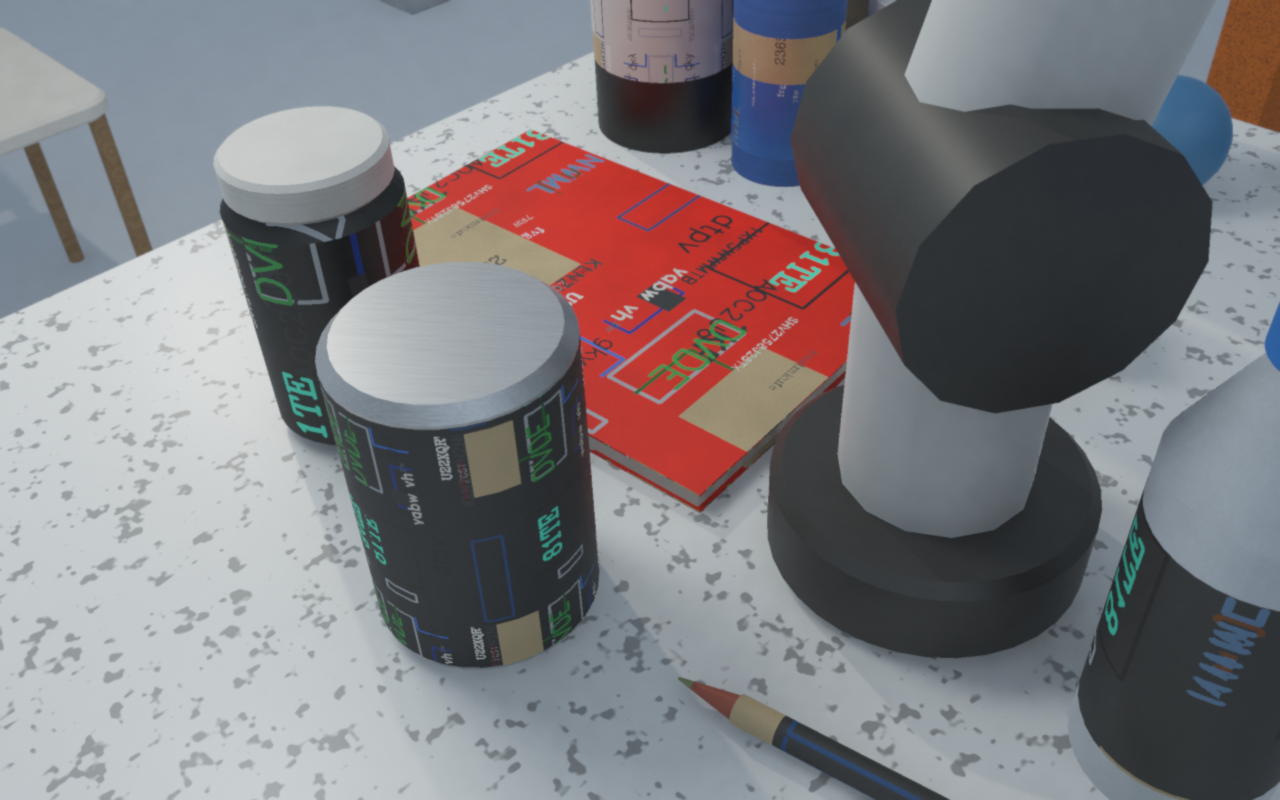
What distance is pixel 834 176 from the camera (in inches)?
12.80

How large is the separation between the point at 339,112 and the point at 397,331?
0.420ft

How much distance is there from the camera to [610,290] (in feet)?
1.71

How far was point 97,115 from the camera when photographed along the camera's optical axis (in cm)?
181.1

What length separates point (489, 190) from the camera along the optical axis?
58.9 cm

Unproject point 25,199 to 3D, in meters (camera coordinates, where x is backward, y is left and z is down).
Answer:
(-2.495, 1.276, -0.416)

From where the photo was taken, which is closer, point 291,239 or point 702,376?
point 291,239

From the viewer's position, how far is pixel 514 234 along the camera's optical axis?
558 mm

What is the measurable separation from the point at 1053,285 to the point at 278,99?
277.0 centimetres

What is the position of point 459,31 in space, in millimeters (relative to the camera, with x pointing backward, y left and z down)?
(-3070, 461, -942)

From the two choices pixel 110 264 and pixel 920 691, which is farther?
pixel 110 264

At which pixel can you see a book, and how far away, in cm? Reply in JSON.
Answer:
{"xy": [656, 304], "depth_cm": 51.2}

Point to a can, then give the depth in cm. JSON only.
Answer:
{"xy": [466, 459], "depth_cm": 31.9}

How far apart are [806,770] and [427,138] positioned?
0.42 meters

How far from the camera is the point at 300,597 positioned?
0.41 meters

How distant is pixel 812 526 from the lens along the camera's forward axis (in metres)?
0.38

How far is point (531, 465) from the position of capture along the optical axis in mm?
331

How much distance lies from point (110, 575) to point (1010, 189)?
32.3cm

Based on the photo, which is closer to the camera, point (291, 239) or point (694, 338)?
point (291, 239)
